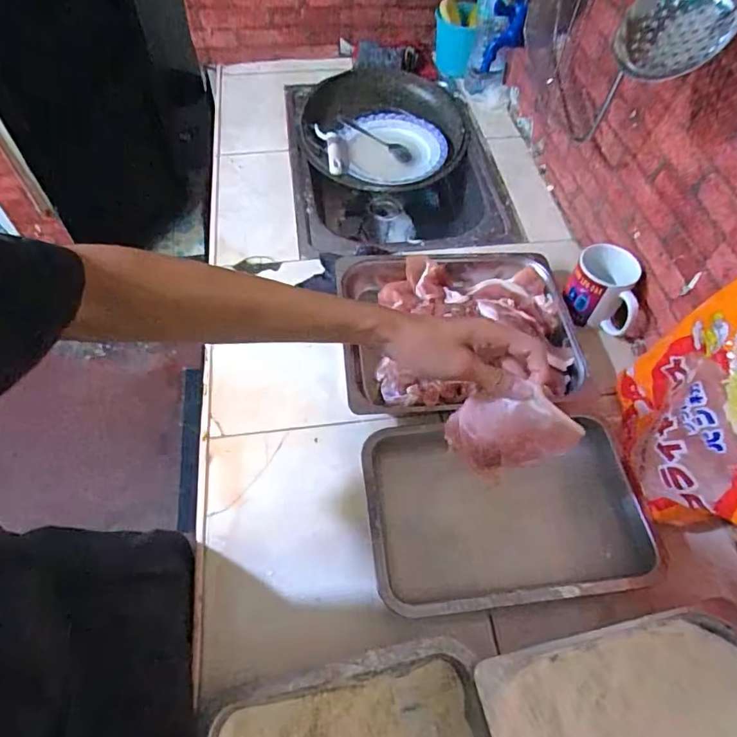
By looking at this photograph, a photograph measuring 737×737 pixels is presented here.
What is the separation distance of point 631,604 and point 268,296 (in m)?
0.465

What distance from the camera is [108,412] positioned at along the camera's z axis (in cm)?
157.1

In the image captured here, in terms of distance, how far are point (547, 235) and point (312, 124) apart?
519 millimetres

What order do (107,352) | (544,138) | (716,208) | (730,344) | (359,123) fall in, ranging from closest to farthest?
(730,344) < (716,208) < (544,138) < (359,123) < (107,352)

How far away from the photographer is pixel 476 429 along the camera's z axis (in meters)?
0.501

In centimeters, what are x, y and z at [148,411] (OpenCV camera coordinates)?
(-69.7, 13.6, 161.8)

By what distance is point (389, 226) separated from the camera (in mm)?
1078

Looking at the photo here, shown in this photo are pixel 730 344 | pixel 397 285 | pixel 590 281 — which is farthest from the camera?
pixel 397 285

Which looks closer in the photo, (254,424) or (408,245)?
(254,424)

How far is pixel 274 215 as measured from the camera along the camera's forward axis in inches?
34.17

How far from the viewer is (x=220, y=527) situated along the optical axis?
0.585m

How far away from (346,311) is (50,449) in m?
1.330

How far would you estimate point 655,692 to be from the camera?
1.498 feet

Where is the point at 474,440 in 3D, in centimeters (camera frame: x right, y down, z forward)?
(10.7, 7.2, 51.1)

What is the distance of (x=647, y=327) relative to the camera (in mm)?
725

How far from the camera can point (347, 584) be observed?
552mm

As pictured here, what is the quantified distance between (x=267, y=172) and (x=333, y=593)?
0.726 meters

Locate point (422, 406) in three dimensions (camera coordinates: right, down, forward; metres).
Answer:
(0.066, 0.046, 0.618)

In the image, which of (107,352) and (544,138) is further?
(107,352)

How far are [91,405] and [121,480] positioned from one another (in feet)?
0.960

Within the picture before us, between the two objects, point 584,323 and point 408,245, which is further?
point 408,245

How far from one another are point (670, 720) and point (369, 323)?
436 mm

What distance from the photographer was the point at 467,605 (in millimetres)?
504
